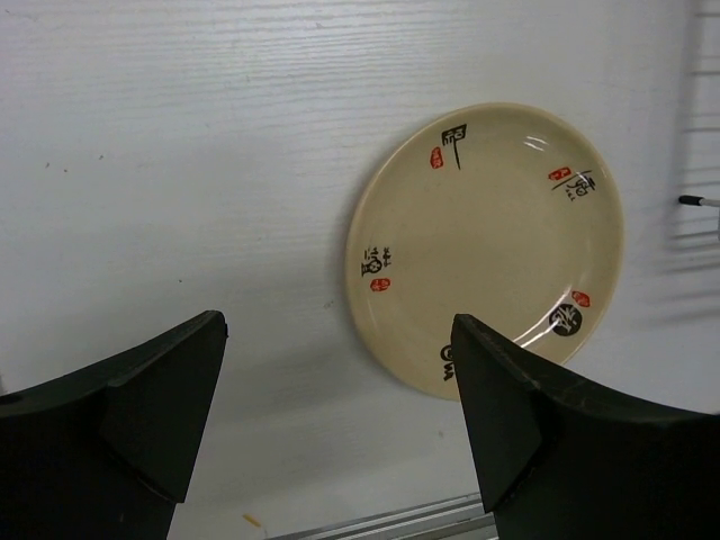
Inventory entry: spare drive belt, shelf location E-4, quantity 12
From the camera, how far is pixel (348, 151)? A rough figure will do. 21 cm
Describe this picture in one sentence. A gripper's two dark fingers hover over a whitish wood-grain surface holding a round cream plate with black and red markings, with a pale wire rack at the right edge.
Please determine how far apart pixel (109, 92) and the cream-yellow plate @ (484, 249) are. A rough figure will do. 19 cm
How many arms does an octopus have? Eight arms
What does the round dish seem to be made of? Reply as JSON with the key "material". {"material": "glazed ceramic"}
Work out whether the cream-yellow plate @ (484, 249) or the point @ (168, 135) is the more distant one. the cream-yellow plate
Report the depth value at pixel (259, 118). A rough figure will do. 20 cm
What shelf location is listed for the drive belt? The drive belt's shelf location is E-4.
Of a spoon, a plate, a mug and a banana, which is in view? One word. Plate
